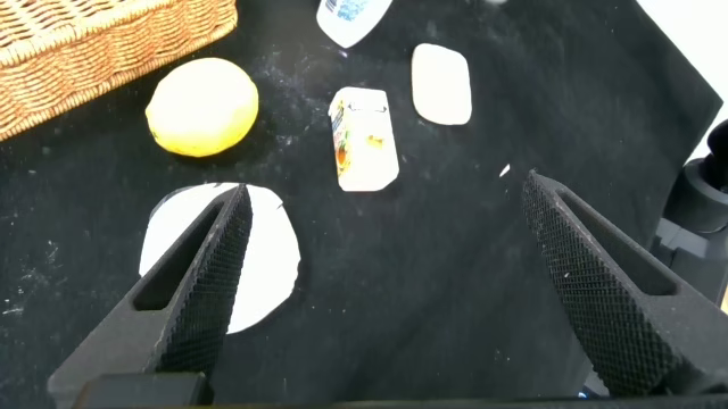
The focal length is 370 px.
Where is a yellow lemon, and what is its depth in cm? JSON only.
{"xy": [203, 106], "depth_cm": 25.0}
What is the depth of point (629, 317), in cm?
7.6
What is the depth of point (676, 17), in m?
0.601
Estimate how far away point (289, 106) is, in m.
0.329
